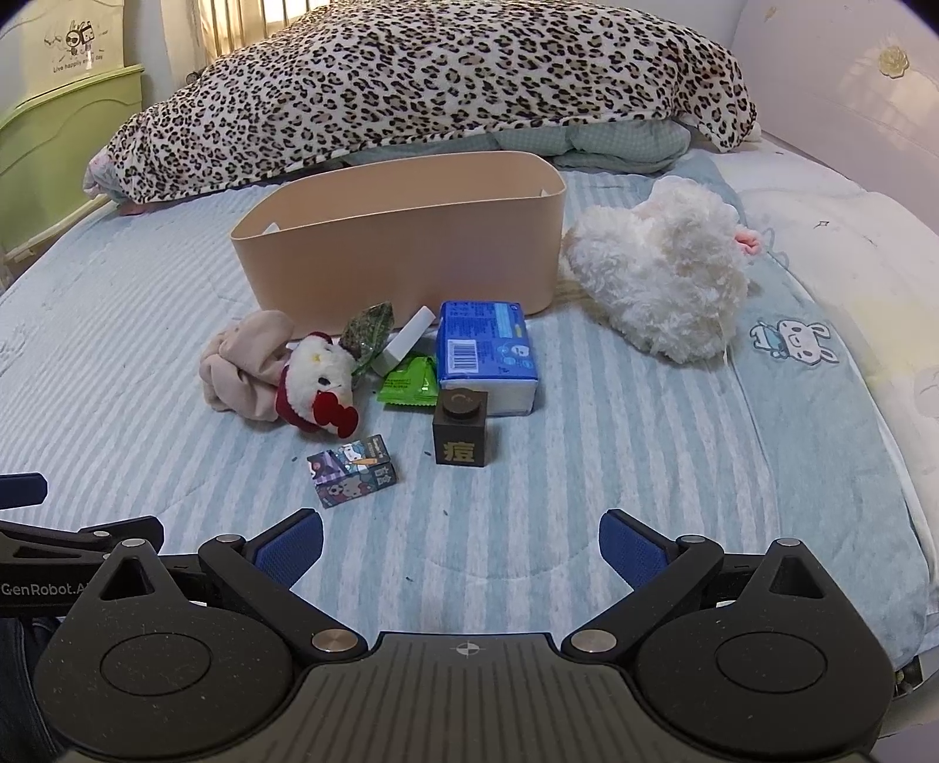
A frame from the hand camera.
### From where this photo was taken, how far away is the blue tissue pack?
It's about 31.3 cm away.

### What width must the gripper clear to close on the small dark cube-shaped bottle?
Somewhere near 3.2 cm.

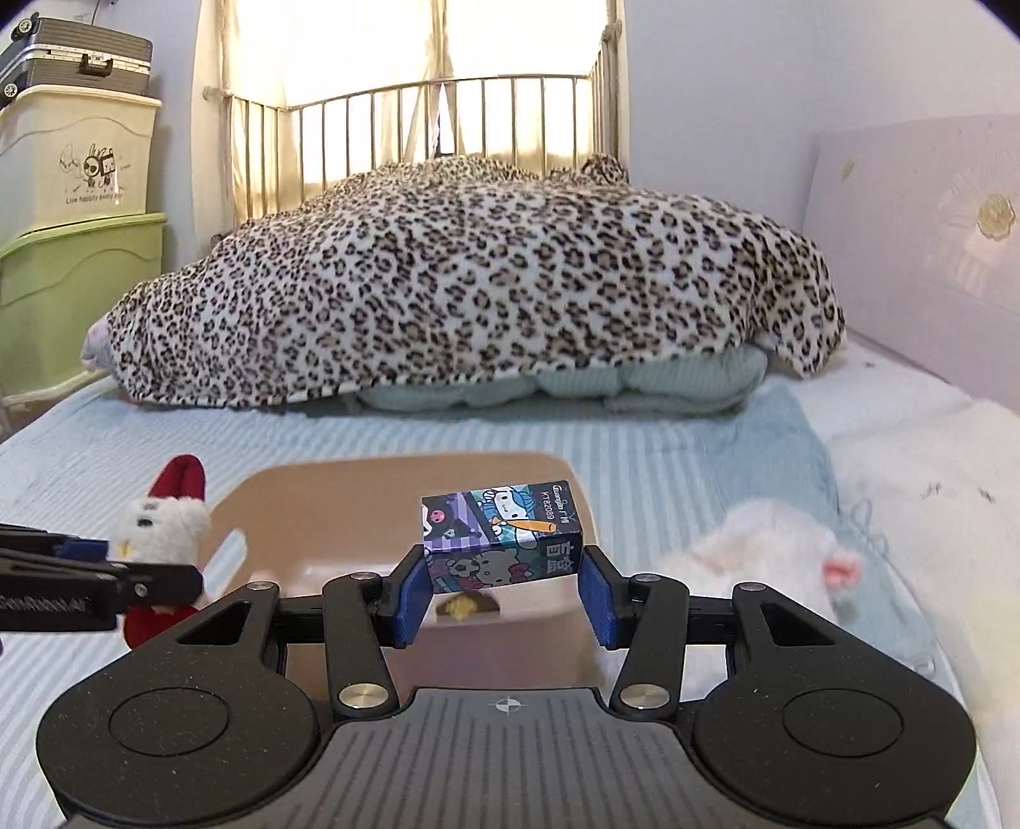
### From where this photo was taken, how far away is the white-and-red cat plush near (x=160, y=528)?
It's about 17.7 cm away.

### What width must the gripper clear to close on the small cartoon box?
Somewhere near 2.9 cm.

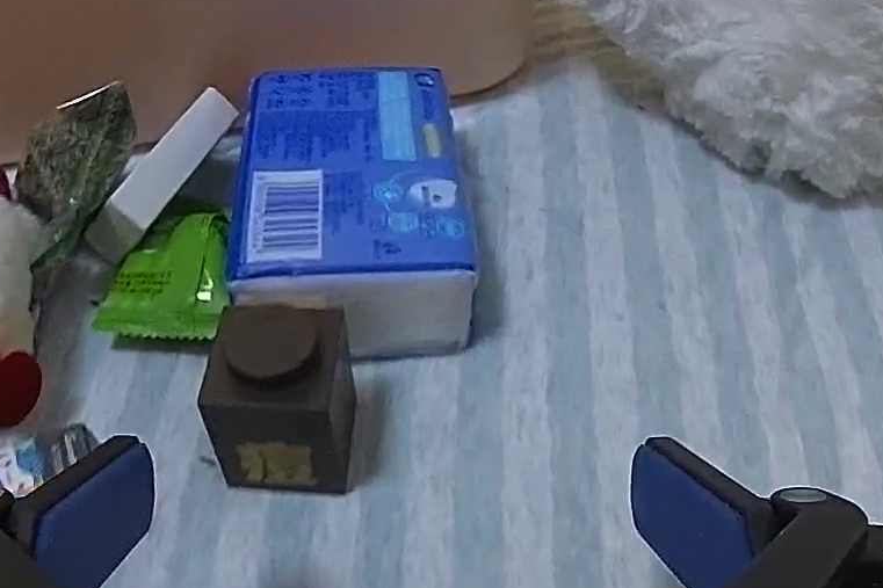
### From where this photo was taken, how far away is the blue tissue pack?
It's about 23.9 cm away.

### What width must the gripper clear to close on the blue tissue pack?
Somewhere near 6.7 cm.

